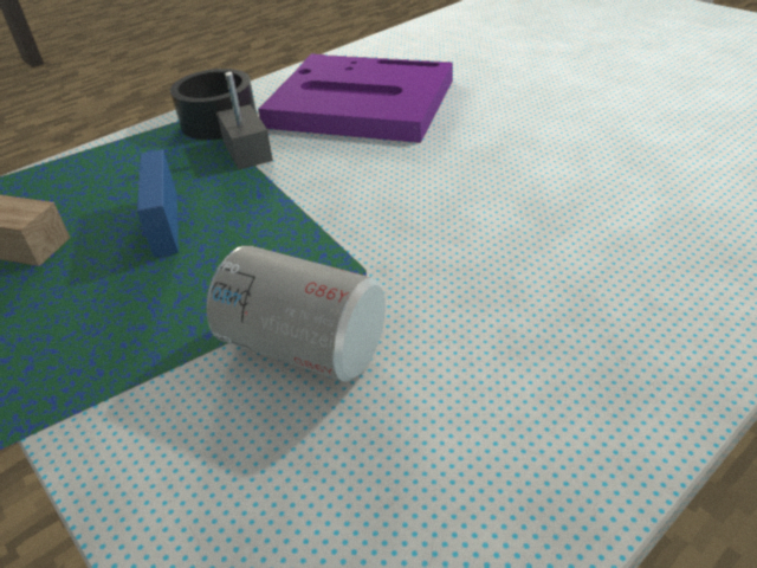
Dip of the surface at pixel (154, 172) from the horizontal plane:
0 deg
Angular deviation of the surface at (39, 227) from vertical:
0 deg
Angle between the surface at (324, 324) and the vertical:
44 deg
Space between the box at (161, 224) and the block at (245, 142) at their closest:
0.072 m
